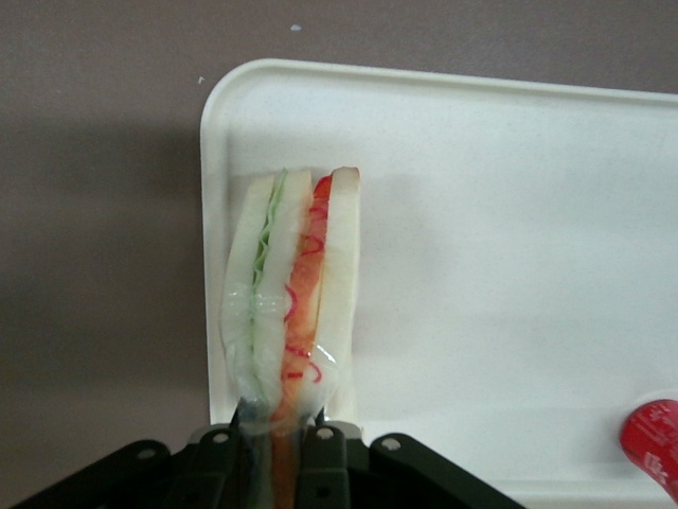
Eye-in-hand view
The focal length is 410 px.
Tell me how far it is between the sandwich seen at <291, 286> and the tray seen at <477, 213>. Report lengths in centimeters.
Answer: Approximately 12.3 cm.
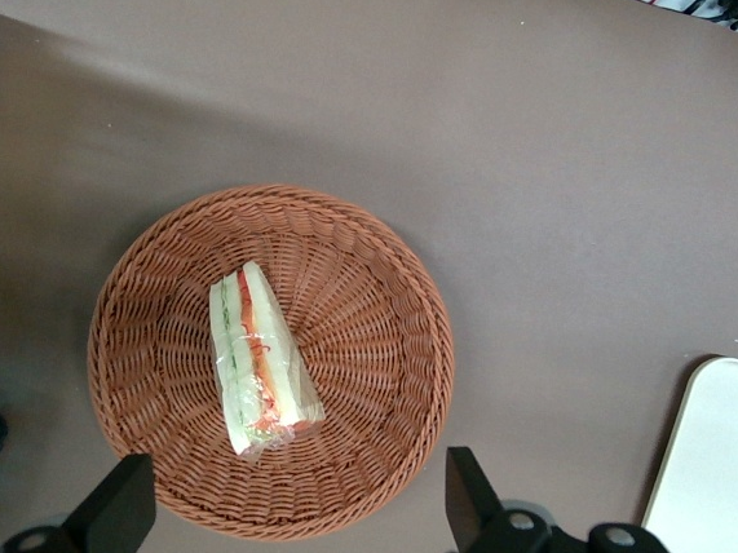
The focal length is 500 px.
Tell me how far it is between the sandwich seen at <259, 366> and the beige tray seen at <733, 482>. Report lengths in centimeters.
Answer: Approximately 46.7 cm.
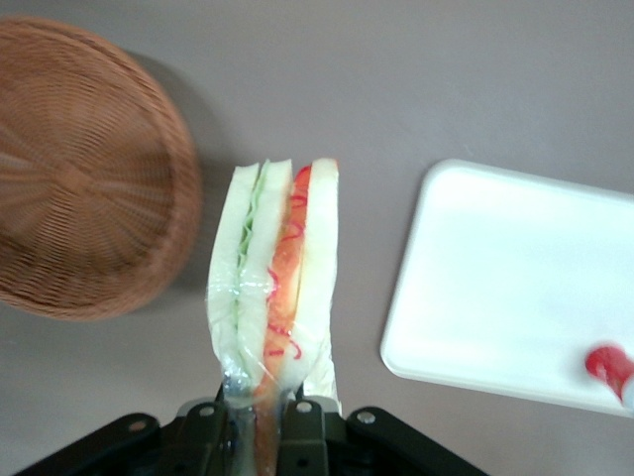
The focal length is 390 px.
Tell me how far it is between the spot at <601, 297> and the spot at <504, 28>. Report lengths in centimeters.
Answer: Approximately 33.0 cm.
